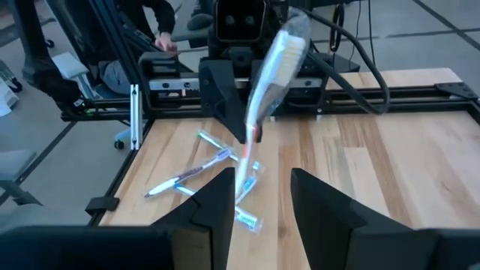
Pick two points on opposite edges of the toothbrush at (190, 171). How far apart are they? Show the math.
True span ≈ 18.9 cm
Edge pixels: (146, 197), (230, 150)
Span in pixels = √((230 - 146)² + (197 - 150)²) = 96 px
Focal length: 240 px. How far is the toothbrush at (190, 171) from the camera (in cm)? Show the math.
Depth = focal length × true span / span in pixels = 240 × 18.9 / 96 = 47.2 cm
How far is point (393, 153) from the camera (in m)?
0.467
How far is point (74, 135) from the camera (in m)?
2.000
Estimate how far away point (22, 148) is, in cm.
195.8
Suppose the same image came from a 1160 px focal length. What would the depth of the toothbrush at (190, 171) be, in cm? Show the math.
Depth = focal length × true span / span in pixels = 1160 × 18.9 / 96 = 228.4 cm
